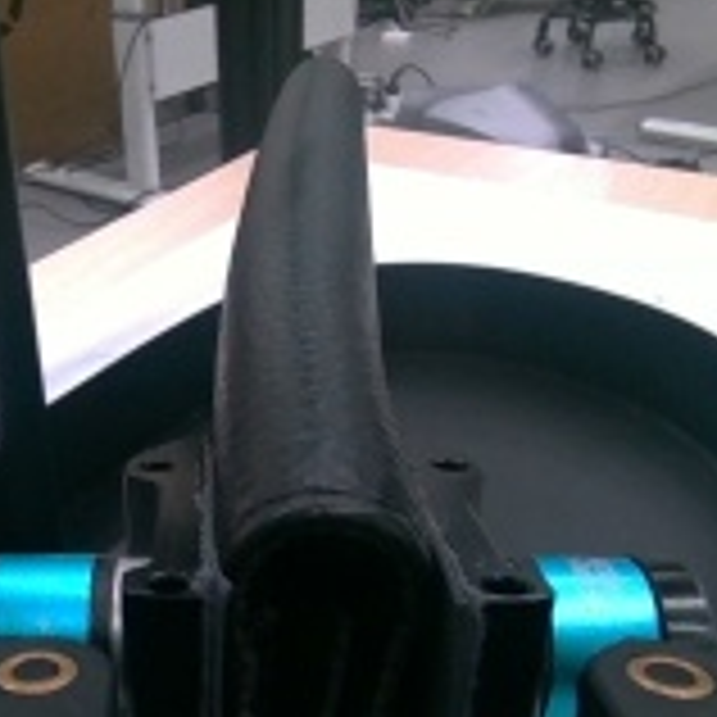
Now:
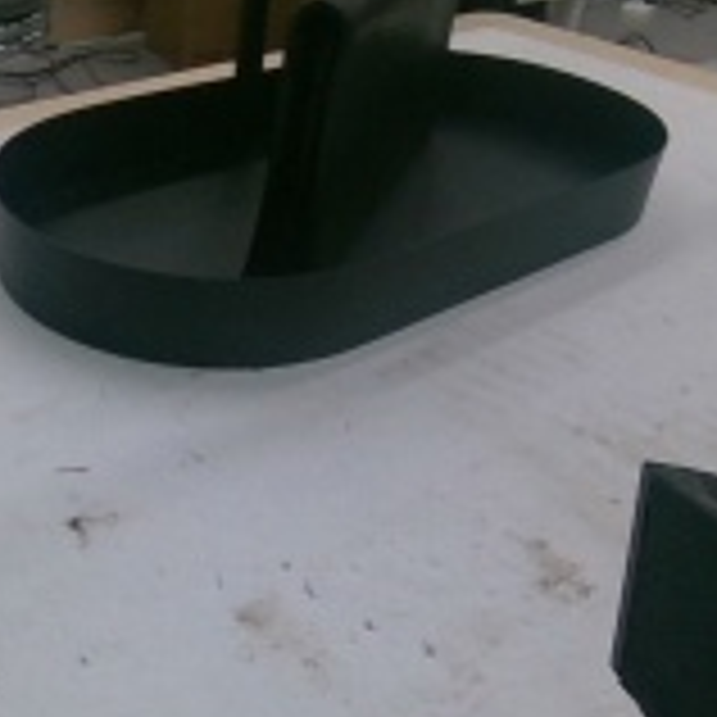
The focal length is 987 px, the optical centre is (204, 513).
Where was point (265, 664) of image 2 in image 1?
out of view
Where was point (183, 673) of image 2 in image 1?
out of view
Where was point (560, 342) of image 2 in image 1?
out of view
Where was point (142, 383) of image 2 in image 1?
out of view
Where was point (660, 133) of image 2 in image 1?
out of view
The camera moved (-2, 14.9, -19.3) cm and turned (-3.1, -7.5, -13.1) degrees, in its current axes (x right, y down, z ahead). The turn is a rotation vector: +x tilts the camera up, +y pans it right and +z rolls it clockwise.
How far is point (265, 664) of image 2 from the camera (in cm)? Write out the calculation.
Same point in image 1: out of view, so can't triangulate
Estimated depth ≈ 20.9 cm
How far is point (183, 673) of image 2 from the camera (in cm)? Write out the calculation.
Same point in image 1: out of view, so can't triangulate
Estimated depth ≈ 20.5 cm
